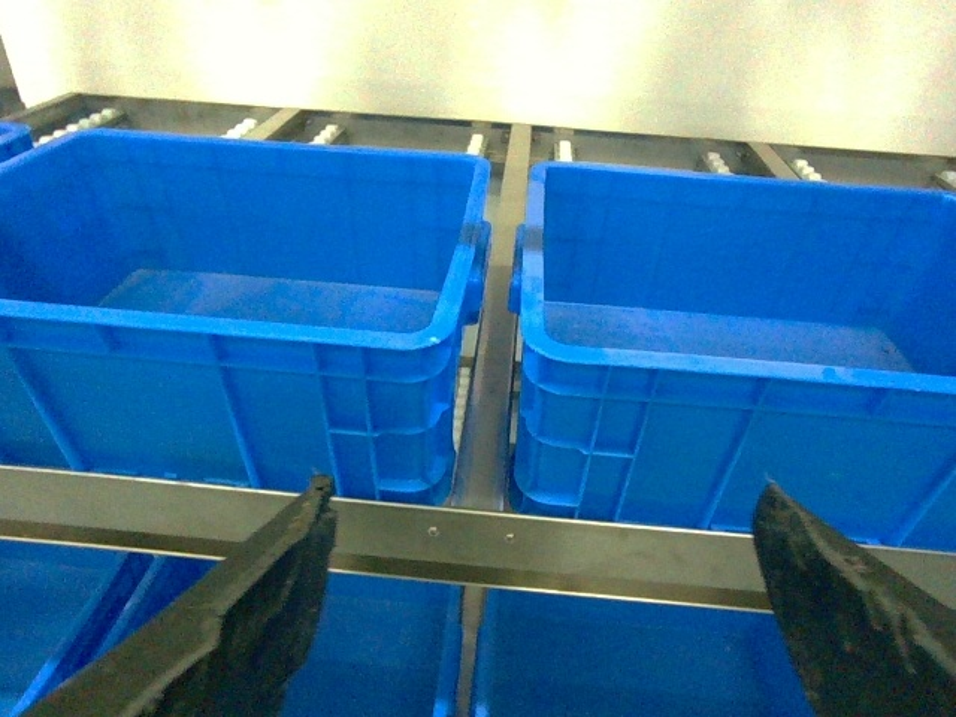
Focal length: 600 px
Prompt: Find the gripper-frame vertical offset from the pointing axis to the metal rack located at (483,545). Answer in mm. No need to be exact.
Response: down 268 mm

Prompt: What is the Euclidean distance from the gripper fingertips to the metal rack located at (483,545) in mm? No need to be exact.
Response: roughly 364 mm

